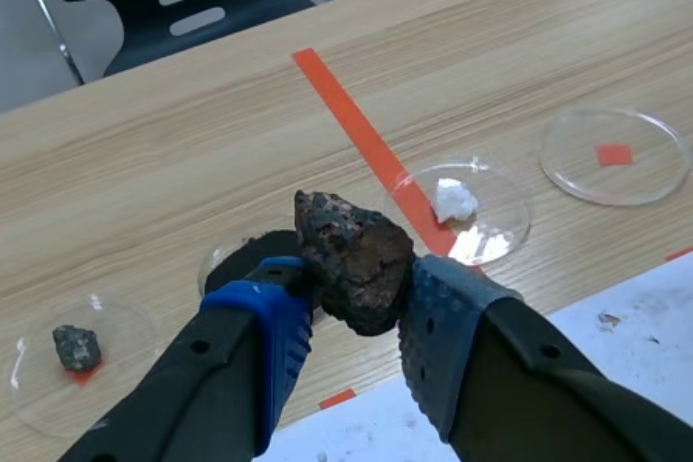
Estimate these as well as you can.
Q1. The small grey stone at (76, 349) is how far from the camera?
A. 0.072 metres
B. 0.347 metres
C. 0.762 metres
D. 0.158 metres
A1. B

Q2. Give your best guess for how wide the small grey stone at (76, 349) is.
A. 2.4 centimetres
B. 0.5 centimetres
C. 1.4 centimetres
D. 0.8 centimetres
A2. A

